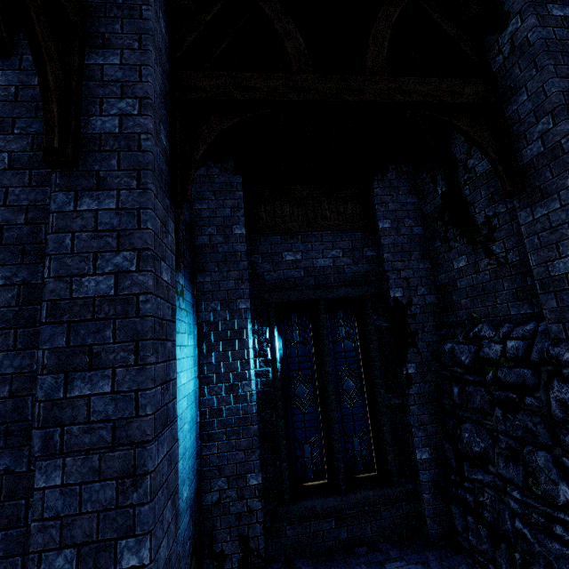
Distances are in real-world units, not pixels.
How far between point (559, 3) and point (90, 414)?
6813mm

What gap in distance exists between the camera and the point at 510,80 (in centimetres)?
379

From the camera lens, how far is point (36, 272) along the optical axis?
2523 millimetres

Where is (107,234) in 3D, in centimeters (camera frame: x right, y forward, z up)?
(-148, 237, 42)

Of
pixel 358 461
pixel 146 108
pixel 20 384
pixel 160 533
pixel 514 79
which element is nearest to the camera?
pixel 160 533

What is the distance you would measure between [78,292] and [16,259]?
851 mm

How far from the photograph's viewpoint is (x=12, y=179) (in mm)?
2668

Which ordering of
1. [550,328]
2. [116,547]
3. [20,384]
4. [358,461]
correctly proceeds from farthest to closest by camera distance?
1. [358,461]
2. [550,328]
3. [20,384]
4. [116,547]

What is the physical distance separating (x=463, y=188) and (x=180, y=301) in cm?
528

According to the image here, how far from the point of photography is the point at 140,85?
2.69m

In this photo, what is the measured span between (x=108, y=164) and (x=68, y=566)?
9.83ft

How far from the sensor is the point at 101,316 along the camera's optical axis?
2238 mm

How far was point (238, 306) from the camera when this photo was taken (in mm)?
5352

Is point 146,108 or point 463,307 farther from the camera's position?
point 463,307

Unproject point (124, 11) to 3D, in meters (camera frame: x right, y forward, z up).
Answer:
(-1.60, 2.84, 2.73)

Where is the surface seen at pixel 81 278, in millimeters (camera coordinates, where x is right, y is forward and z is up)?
(-1626, 2277, 46)

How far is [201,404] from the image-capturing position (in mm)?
4934

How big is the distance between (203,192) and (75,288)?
13.0 ft

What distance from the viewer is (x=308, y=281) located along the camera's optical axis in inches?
232

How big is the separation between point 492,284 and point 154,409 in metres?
5.11

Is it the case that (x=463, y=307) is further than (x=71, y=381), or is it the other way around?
(x=463, y=307)

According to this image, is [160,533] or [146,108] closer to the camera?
[160,533]

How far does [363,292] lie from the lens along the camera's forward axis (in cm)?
584
